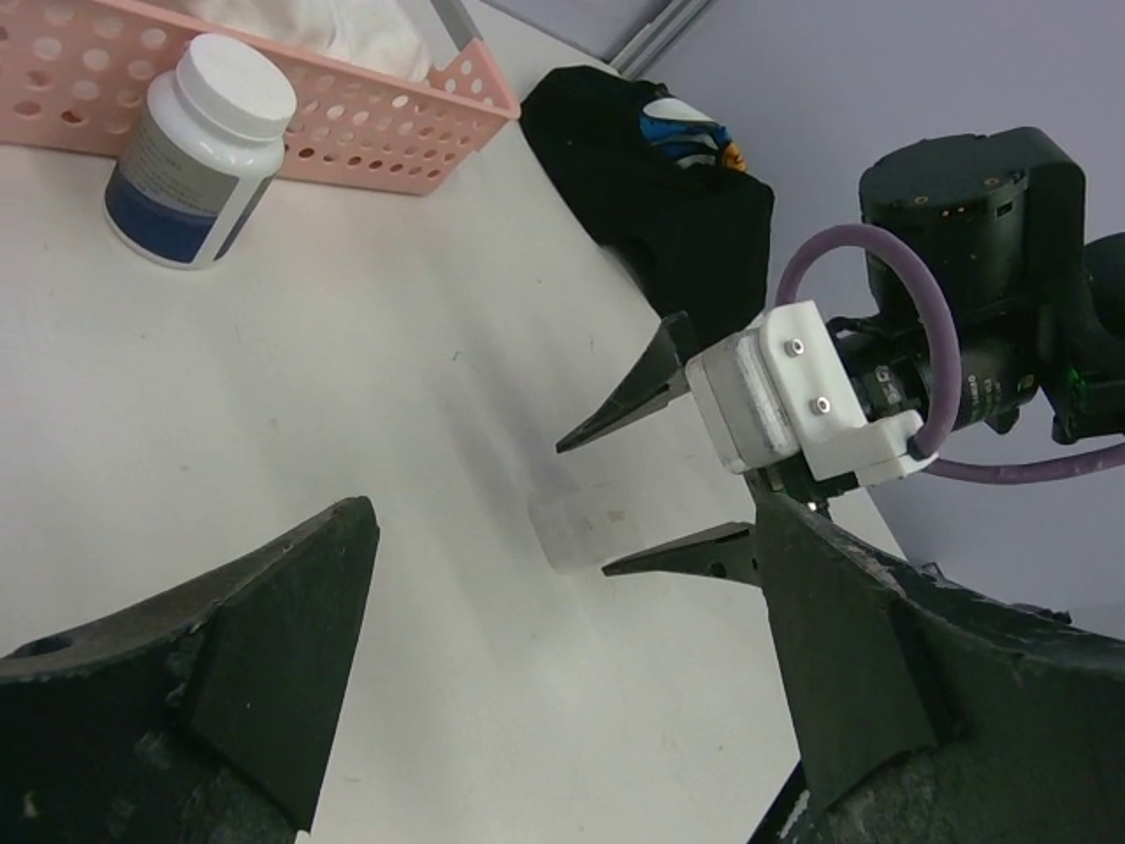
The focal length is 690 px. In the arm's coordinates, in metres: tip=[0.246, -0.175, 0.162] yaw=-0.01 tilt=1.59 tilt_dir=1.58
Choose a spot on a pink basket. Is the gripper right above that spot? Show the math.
Pink basket: at (79, 60)
Spot straight below the gripper: (276, 700)
Offset right in the picture ≈ -0.151 m
Offset up in the picture ≈ 0.177 m
Picture right, in the arm's axes = (cos(yaw), sin(yaw)) = (cos(-0.01), sin(-0.01)) = (1.000, -0.010)
Picture up, in the arm's axes = (-sin(yaw), cos(yaw)) = (0.010, 1.000)
Move = offset right * picture right + offset up * picture up = -0.151 * (1.000, -0.010) + 0.177 * (0.010, 1.000) = (-0.149, 0.179) m
Goal = tip + move = (0.246, -0.175) + (-0.149, 0.179) = (0.097, 0.004) m
Distance to move = sqrt((-0.149)^2 + 0.179^2) = 0.233 m
Lined up (within 0.02 m)? 0.233 >= 0.02, so no
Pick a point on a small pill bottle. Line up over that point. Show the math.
Small pill bottle: at (197, 167)
Spot straight below the gripper: (276, 700)
Offset right in the picture ≈ -0.102 m
Offset up in the picture ≈ 0.153 m
Picture right, in the arm's axes = (cos(yaw), sin(yaw)) = (cos(-0.01), sin(-0.01)) = (1.000, -0.010)
Picture up, in the arm's axes = (-sin(yaw), cos(yaw)) = (0.010, 1.000)
Move = offset right * picture right + offset up * picture up = -0.102 * (1.000, -0.010) + 0.153 * (0.010, 1.000) = (-0.100, 0.154) m
Goal = tip + move = (0.246, -0.175) + (-0.100, 0.154) = (0.146, -0.021) m
Distance to move = sqrt((-0.100)^2 + 0.154^2) = 0.184 m
Lined up already (within 0.02 m)? 0.184 >= 0.02, so no
